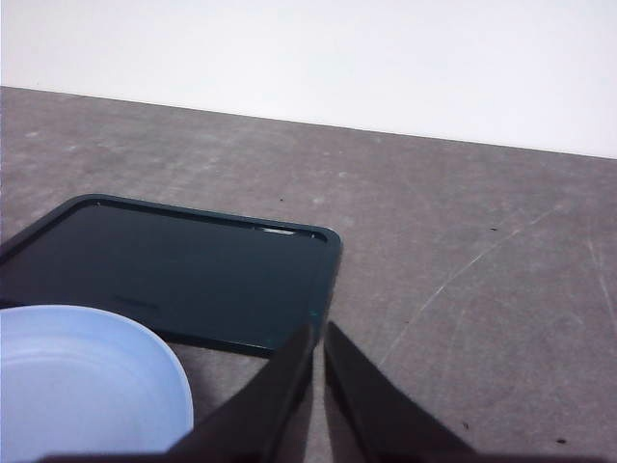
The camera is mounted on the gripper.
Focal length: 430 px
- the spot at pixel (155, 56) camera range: 0.71 metres.
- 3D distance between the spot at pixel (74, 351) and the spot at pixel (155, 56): 0.57 metres.
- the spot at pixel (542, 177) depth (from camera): 0.60 metres.
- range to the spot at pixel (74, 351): 0.28 metres.
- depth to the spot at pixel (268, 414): 0.08 metres.
